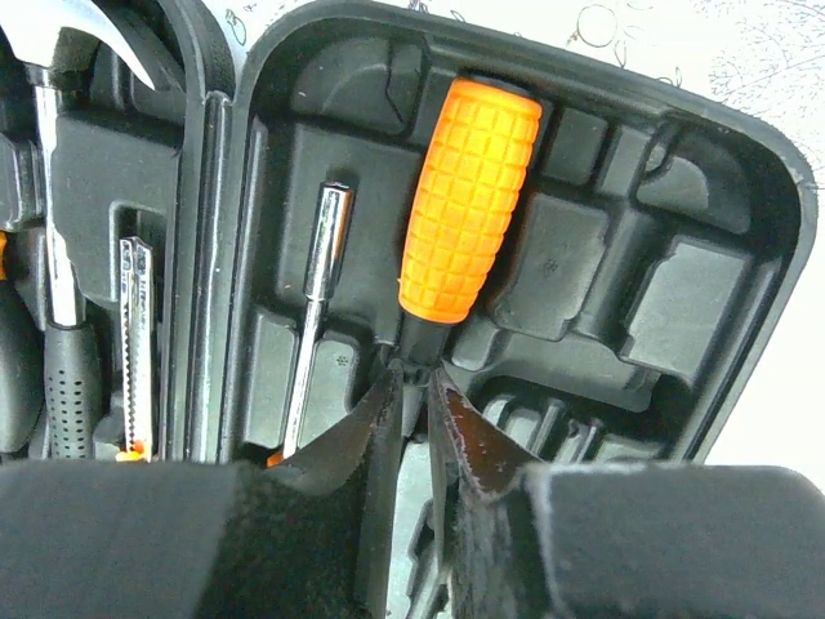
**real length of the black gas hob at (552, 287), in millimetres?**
I can't tell, because I don't see any black gas hob.

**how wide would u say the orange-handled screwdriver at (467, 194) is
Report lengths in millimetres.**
24 mm

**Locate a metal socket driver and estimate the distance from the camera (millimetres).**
(316, 310), 153 mm

